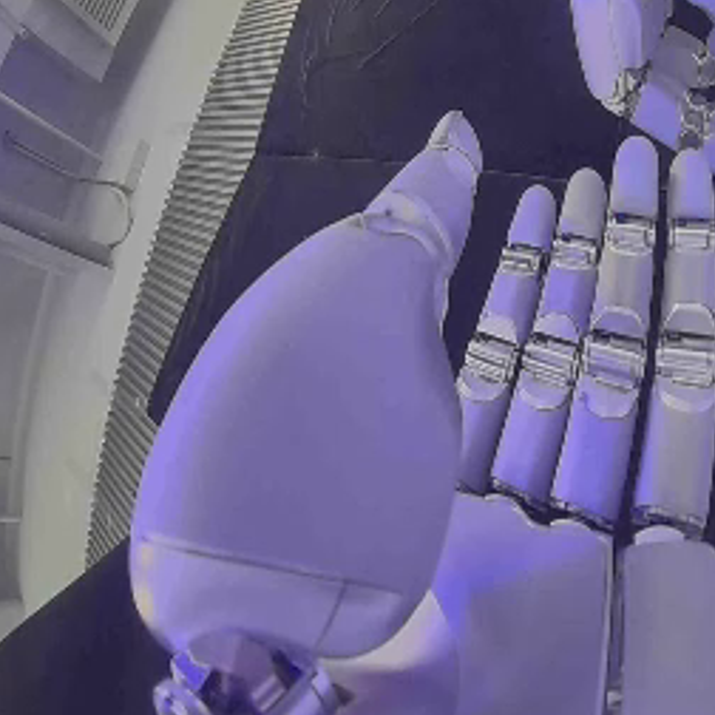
please estimate depth for point 143,285
In m, please. 1.40
Find the real distance, not the image one, between point 143,285 and point 86,171. In m, please. 0.97
which of point 112,506 and point 438,97 does the camera see from farther away point 112,506
How distant is point 339,72 from point 438,97, in m? 0.37
